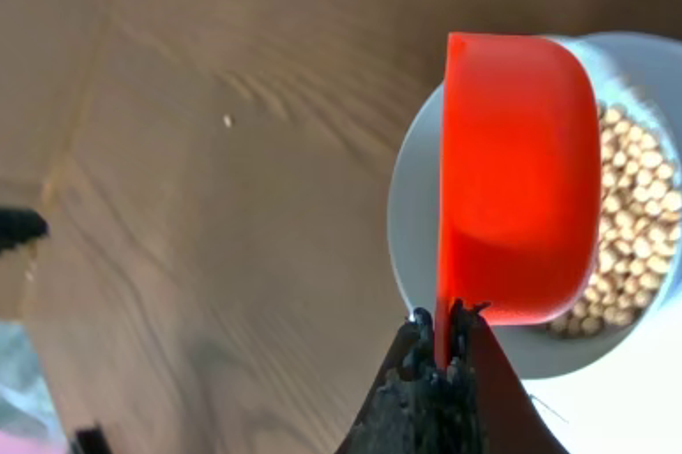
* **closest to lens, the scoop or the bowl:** the scoop
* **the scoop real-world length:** 60 mm
